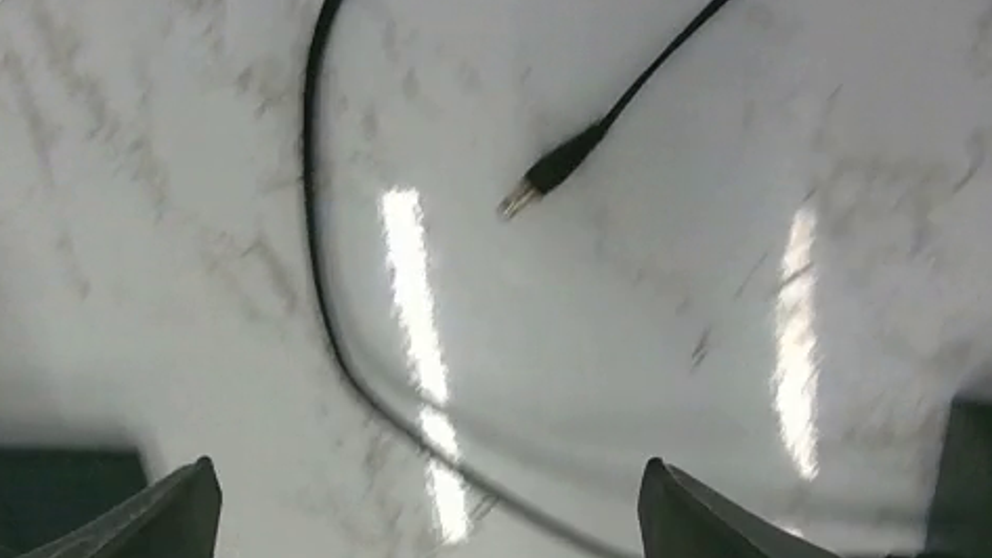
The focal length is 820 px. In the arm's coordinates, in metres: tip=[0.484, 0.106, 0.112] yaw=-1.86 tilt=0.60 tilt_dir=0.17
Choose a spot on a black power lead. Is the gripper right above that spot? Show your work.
Black power lead: pixel (558, 160)
Going straight down, the gripper lands at: (525, 333)
Offset right in the picture ≈ 0.008 m
Offset up in the picture ≈ 0.049 m
Picture right, in the arm's axes = (cos(yaw), sin(yaw)) = (cos(-1.86), sin(-1.86)) = (-0.285, -0.958)
Picture up, in the arm's axes = (-sin(yaw), cos(yaw)) = (0.958, -0.285)
Move = offset right * picture right + offset up * picture up = 0.008 * (-0.285, -0.958) + 0.049 * (0.958, -0.285) = (0.045, -0.022) m
New position = tip + move = (0.484, 0.106) + (0.045, -0.022) = (0.529, 0.084) m
Distance to move = sqrt(0.045^2 + (-0.022)^2) = 0.050 m
Lined up (within 0.02 m)? 0.050 >= 0.02, so no
